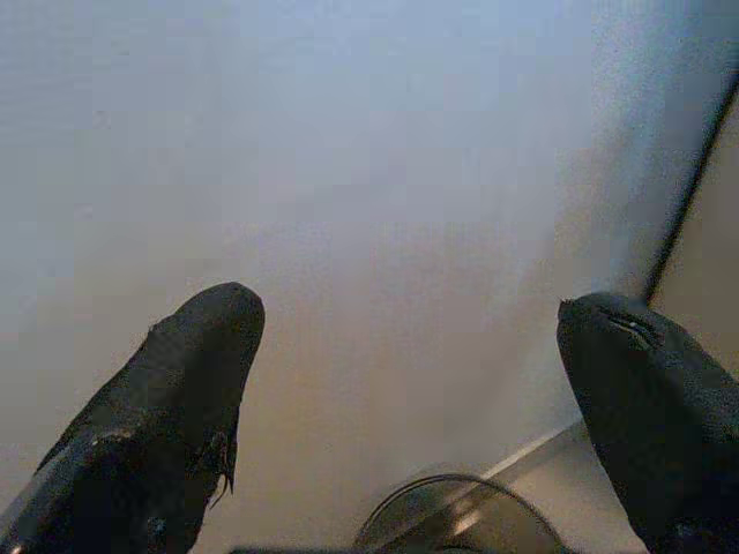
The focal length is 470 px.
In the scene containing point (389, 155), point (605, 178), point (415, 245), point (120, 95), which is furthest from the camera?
point (605, 178)

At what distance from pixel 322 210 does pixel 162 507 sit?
0.780ft

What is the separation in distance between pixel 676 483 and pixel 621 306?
30 mm

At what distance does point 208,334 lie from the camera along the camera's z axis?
7.7 centimetres

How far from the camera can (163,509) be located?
0.06 meters

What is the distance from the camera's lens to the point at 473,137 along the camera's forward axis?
31.5 cm

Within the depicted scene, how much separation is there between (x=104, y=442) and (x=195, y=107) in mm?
193

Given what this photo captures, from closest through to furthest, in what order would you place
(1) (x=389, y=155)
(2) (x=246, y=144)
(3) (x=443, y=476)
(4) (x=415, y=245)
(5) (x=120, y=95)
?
1. (5) (x=120, y=95)
2. (2) (x=246, y=144)
3. (1) (x=389, y=155)
4. (4) (x=415, y=245)
5. (3) (x=443, y=476)

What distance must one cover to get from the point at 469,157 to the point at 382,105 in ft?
0.28

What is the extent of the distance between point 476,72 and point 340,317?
0.640ft

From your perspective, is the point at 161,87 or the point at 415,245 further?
the point at 415,245

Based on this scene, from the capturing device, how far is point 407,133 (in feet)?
0.94

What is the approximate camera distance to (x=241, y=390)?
0.09m

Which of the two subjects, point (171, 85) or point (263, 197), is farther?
point (263, 197)

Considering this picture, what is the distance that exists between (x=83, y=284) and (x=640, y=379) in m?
0.25

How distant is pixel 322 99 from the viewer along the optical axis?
0.24 meters

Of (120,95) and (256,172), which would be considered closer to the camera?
(120,95)

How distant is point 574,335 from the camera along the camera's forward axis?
3.82 inches

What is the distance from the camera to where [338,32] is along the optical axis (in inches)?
8.99

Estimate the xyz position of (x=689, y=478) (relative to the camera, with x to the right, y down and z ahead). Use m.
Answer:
(0.043, 0.027, 0.064)

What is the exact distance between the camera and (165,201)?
0.771 feet

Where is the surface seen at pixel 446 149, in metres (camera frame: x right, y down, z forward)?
(0.048, -0.084, 0.309)

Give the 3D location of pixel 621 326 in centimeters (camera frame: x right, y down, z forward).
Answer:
(4.3, 0.8, 8.1)
